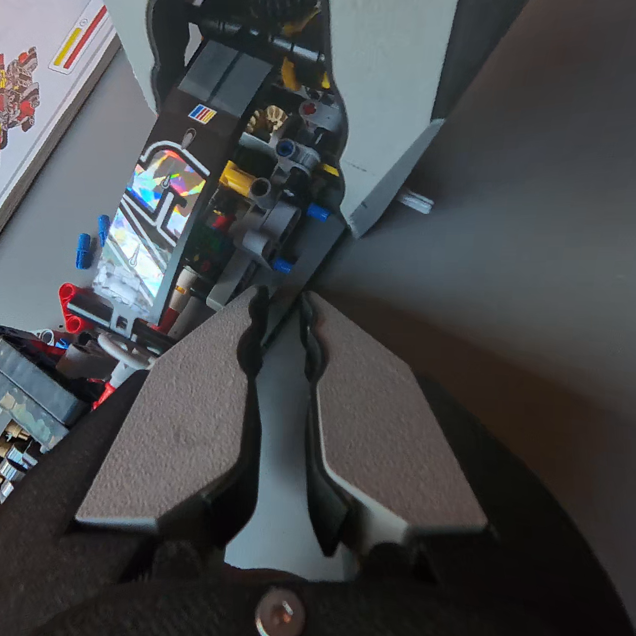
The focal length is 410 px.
- From where this photo was taken, how far away is the point at (485,495)? Roughly is fine.
- 7 cm
- Range to the point at (107,548)? Roughly is fine.
- 6 cm
- For this image, determine the depth of the point at (334,557). Roughly is fine.
- 13 cm
- The point at (614,556) closer than 6 cm to the lens? True or false?
- false
- What distance is the point at (603,335) from the camera at? Roughly is fine.
- 14 cm
- Say the depth of the point at (89,488). Roughly is fine.
- 6 cm
- What's the depth to the point at (155,28)? Roughly is fine.
- 11 cm
